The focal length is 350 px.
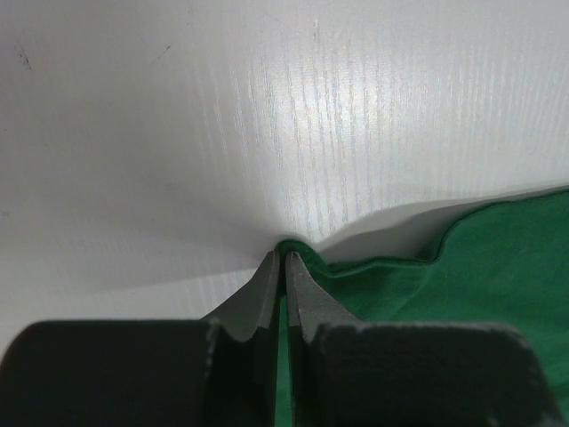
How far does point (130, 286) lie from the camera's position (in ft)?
0.487

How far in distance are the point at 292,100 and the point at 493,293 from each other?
0.146m

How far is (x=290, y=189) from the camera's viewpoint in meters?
0.142

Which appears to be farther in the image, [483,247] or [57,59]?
[483,247]

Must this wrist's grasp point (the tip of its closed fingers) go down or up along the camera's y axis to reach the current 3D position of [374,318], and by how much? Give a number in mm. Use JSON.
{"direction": "down", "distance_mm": 31}

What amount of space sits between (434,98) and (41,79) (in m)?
0.139

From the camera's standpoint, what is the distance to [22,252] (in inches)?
5.26

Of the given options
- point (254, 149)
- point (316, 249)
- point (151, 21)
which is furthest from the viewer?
point (316, 249)

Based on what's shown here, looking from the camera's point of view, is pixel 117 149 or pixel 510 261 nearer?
pixel 117 149

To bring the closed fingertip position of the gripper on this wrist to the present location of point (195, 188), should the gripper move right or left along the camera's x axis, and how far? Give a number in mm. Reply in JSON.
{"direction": "left", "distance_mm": 32}

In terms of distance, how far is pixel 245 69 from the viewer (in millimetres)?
120

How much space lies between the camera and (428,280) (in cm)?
16.8

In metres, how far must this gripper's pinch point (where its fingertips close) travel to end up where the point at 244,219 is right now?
0.023

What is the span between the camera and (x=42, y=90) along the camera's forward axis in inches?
4.40

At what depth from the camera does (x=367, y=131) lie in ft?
0.449

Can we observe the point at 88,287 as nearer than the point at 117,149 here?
No

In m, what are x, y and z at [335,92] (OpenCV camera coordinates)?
(0.020, -0.048, 0.128)

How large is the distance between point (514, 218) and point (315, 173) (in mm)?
102

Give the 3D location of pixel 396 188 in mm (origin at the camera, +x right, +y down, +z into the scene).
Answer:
(50, -14, 150)

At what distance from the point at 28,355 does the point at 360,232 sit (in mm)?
138

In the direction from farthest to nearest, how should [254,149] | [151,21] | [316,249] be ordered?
[316,249] > [254,149] > [151,21]

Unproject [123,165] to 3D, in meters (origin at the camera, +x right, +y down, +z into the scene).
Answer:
(-0.058, -0.021, 0.126)

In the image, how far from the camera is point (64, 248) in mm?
136

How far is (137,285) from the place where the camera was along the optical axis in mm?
149

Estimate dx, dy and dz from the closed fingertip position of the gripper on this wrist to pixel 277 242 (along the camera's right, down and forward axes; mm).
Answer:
(0, -8, 2)

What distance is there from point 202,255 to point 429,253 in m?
0.107

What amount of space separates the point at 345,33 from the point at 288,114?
3.4cm
